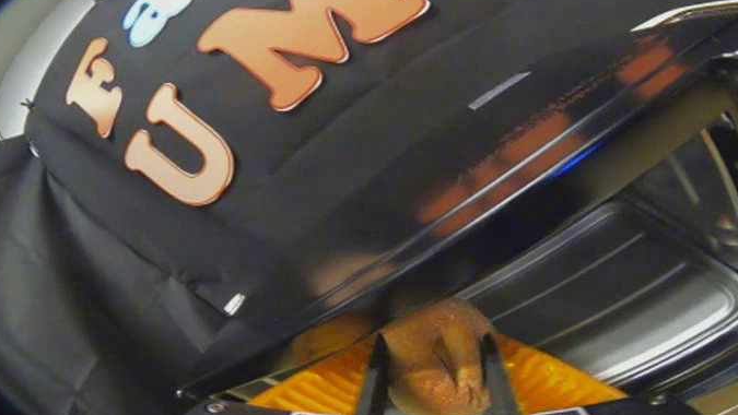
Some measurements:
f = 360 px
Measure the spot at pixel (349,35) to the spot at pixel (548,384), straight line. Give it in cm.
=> I get 55.8 cm.
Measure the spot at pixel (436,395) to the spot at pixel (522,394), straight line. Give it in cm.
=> I get 4.0 cm.
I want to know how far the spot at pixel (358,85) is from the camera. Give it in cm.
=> Approximately 53.3 cm.
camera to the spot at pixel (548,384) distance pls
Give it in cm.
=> Looks like 8.5 cm.
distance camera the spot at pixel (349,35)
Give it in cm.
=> Roughly 49.6 cm from the viewpoint.
